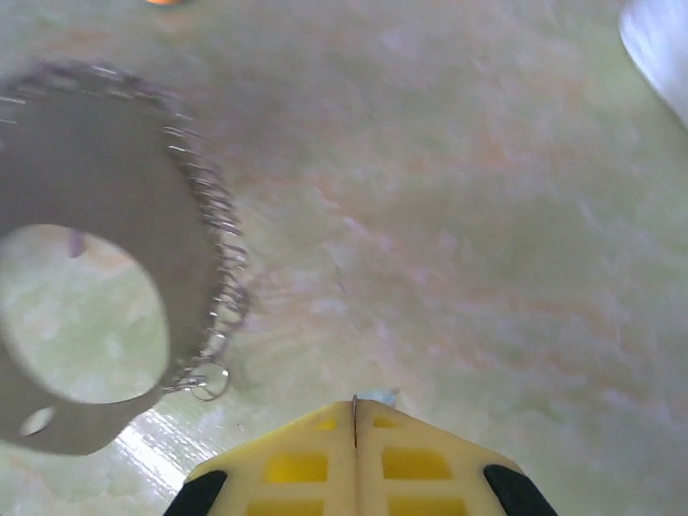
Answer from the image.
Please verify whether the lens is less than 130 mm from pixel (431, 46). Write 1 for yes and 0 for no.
0

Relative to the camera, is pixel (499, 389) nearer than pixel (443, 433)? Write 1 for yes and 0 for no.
0

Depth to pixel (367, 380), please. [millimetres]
242

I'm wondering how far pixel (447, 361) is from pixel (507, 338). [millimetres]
37

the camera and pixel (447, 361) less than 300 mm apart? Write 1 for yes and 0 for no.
1

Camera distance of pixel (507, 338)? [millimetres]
240

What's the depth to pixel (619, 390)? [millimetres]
227

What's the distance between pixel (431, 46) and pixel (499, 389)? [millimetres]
240

